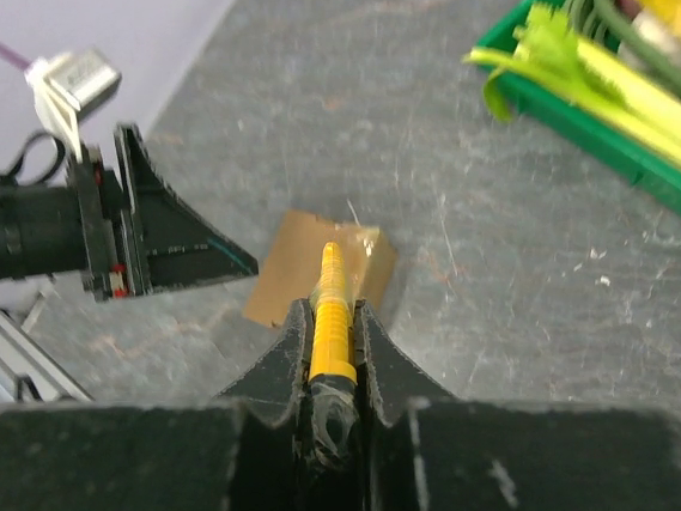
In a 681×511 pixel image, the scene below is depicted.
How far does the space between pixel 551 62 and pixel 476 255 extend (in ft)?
0.56

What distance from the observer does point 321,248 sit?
424 mm

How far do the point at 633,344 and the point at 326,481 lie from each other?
36.8cm

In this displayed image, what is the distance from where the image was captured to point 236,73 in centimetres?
64.1

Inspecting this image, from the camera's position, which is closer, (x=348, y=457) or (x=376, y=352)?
(x=348, y=457)

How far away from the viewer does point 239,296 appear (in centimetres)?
51.3

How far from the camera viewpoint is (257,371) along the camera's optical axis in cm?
9.3

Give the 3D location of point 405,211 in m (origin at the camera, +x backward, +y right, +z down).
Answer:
(-0.476, 0.066, -0.045)

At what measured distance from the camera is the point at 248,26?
0.67 metres

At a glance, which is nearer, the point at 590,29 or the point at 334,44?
the point at 590,29

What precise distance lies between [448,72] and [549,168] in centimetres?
16.3

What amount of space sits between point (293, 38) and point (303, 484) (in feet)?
2.10

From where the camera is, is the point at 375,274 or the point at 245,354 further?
the point at 245,354

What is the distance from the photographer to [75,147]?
0.911 ft

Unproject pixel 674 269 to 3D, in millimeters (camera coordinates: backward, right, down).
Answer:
(-370, 268, 12)

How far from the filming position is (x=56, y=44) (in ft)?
1.96

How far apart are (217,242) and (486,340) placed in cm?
24.4

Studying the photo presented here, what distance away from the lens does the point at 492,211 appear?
442mm

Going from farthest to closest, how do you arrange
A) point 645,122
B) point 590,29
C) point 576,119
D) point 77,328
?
point 77,328 → point 590,29 → point 576,119 → point 645,122

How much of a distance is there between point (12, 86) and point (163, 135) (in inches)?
7.16

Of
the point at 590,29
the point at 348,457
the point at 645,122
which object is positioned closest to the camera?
the point at 348,457

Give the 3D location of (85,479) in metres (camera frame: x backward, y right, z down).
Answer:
(-0.031, -0.017, 0.015)

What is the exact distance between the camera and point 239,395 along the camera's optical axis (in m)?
0.08
